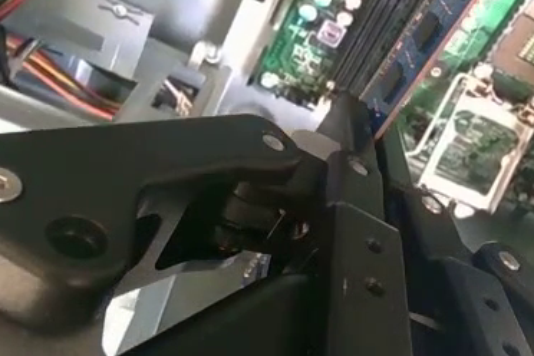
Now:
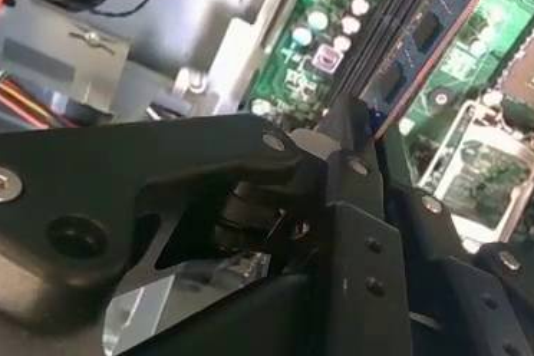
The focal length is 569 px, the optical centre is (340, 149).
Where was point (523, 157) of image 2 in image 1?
[512, 127]
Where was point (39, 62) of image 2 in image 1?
[71, 32]
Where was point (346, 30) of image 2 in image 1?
[348, 7]
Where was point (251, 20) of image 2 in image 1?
out of view
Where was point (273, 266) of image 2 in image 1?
on the gripper
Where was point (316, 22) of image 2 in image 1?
out of view
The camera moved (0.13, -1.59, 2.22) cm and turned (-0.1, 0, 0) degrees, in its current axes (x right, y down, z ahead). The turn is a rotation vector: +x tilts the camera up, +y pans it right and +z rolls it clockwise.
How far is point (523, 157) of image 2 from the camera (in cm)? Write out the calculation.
In image 1: (512, 127)
Lens distortion: small
With the camera's turn undone = (512, 127) rotated by (0.1, 0, 0) degrees = (512, 126)
Disparity in y = 126 - 157 = -31 px
Pixels from centre = 126 - 149 = -23 px
Depth = (focal length * move down - pixels from centre * move ahead) / disparity = (569 * (-1.59) - (-23) * 2.22) / (-31) = (-904.71 - (-51.06)) / (-31) = -853.65 / (-31) = 27.5 cm
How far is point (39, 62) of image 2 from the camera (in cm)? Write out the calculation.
In image 1: (71, 32)
Lens distortion: small
With the camera's turn undone = (71, 32) rotated by (0.1, 0, 0) degrees = (71, 31)
Disparity in x = 71 - 39 = 32 px
Pixels from centre = 71 - 340 = -269 px
Depth = (focal length * move right - pixels from centre * move ahead) / disparity = (569 * 0.13 - (-269) * 2.22) / 32 = (73.97 - (-597.18)) / 32 = 671.15 / 32 = 21.0 cm
